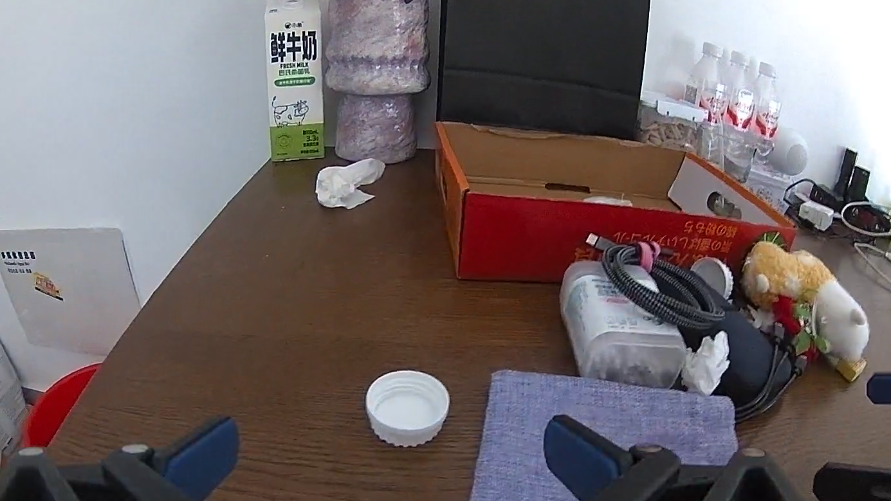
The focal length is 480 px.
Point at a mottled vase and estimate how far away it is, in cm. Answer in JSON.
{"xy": [376, 70], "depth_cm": 52.1}
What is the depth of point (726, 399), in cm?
21.7
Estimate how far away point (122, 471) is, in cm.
7.9
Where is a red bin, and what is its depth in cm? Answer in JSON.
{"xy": [55, 404], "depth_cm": 83.1}
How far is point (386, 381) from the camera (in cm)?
24.7
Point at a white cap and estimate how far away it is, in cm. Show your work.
Location: (407, 408)
Endpoints: (365, 408), (449, 408)
Size in the image = 449 - 365 = 84 px
Real size ≈ 4.2 cm
Depth = focal length × real size / size in the image = 480 × 4.2 / 84 = 24.0 cm
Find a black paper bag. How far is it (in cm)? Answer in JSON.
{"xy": [545, 24], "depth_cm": 48.8}
